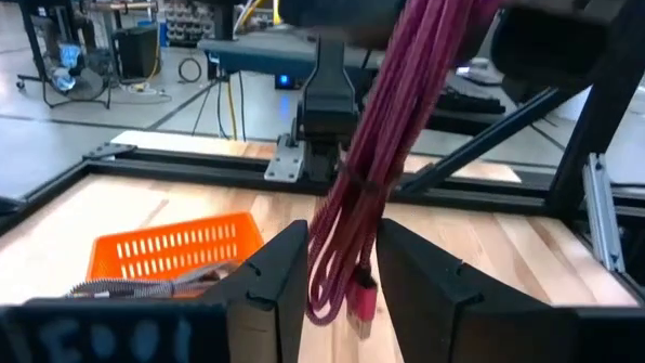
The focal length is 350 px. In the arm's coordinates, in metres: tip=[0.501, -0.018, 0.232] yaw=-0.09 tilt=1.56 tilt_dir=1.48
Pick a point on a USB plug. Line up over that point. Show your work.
USB plug: pixel (364, 297)
Going straight down, the gripper lands at: (342, 231)
Offset right in the image: about 0.010 m
Offset up in the image: about -0.002 m
Image right, in the arm's axes = (cos(yaw), sin(yaw)) = (cos(-0.09), sin(-0.09)) = (0.996, -0.090)
Image up, in the arm's axes = (-sin(yaw), cos(yaw)) = (0.090, 0.996)
Move = offset right * image right + offset up * image up = 0.010 * (0.996, -0.090) + (-0.002) * (0.090, 0.996) = (0.010, -0.003) m
Goal = tip + move = (0.501, -0.018) + (0.010, -0.003) = (0.511, -0.021) m
Length of the move = sqrt(0.010^2 + (-0.003)^2) = 0.010 m
Lined up already (within 0.02 m)? 0.010 < 0.02, so yes
